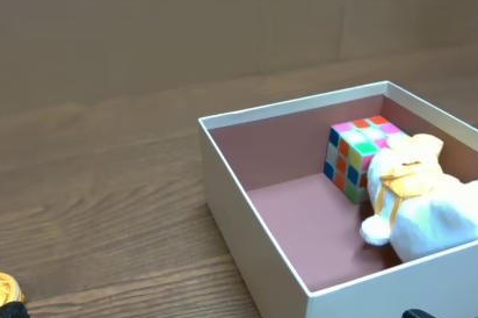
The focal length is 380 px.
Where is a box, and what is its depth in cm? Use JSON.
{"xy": [334, 289], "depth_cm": 17.5}
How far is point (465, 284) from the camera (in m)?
0.215
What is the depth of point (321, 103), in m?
0.339
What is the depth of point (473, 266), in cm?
20.4
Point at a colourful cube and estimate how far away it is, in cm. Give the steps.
Pixel: (357, 139)
Edges: (336, 184), (378, 116)
Apparent size = √((378 - 336)² + (184 - 116)²) = 80 px
Physical size ≈ 7.6 cm
Depth = focal length · physical size / apparent size = 380 · 7.6 / 80 = 36.1 cm
